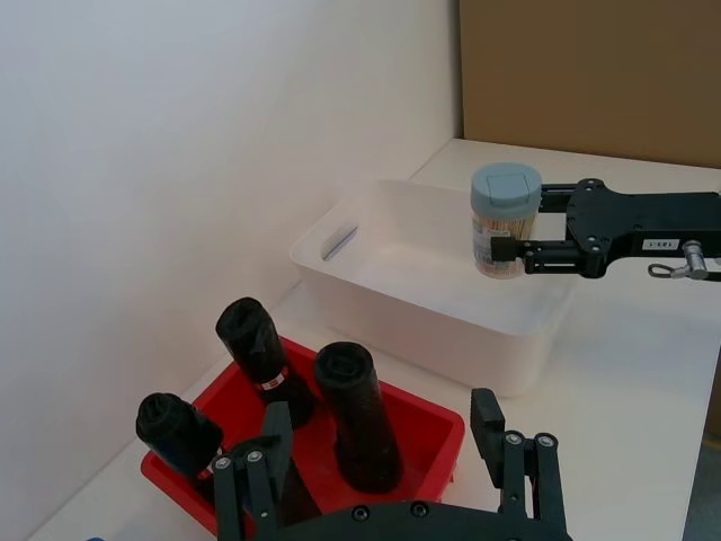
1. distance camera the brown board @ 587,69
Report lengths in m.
Around 0.725 meters.
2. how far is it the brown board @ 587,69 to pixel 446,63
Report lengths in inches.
Around 9.8 inches.
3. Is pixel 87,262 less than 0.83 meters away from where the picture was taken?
Yes.
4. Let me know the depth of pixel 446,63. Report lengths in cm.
Around 84.5 centimeters.
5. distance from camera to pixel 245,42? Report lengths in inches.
Around 19.0 inches.
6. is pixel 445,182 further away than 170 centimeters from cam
No.
